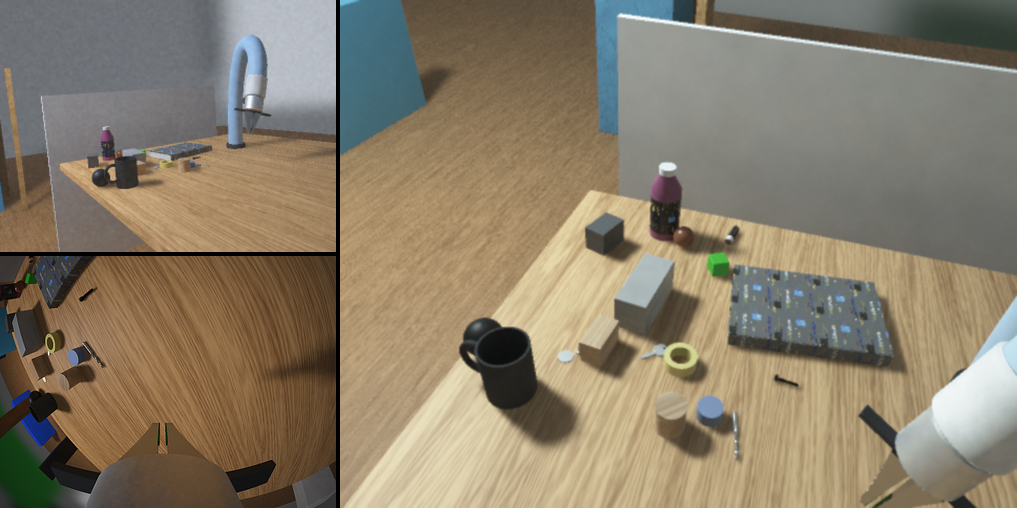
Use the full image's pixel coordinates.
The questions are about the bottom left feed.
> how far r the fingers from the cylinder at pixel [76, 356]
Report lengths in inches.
My estimate: 9.0 inches.
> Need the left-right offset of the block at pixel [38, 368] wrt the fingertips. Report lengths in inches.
Estimate: 14.0 inches left.
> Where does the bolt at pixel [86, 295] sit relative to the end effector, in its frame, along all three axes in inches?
5.6 inches left, 7.3 inches up and 4.1 inches forward in the hand's frame.
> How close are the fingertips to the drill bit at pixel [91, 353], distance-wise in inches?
The drill bit at pixel [91, 353] is 8.2 inches away.
